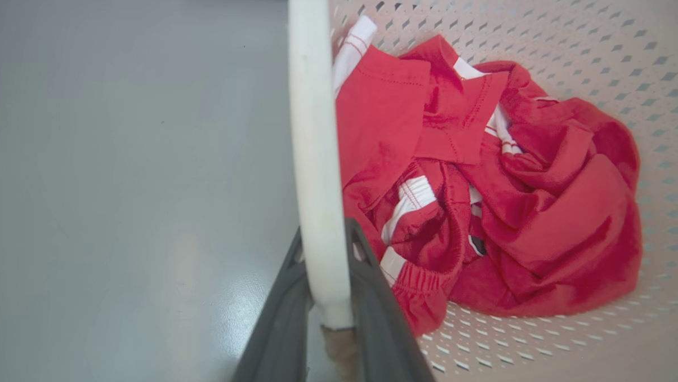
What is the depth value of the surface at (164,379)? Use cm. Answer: Somewhere near 17.2 centimeters.
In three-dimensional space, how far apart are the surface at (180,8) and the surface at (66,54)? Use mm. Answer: Close to 87 millimeters.
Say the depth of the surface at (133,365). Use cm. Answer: The camera is 16.9 centimeters from the surface at (133,365).
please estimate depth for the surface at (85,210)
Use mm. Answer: The surface at (85,210) sits about 176 millimeters away.
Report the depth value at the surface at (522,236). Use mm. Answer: I'd estimate 190 millimeters.
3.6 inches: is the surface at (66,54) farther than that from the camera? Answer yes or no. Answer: Yes
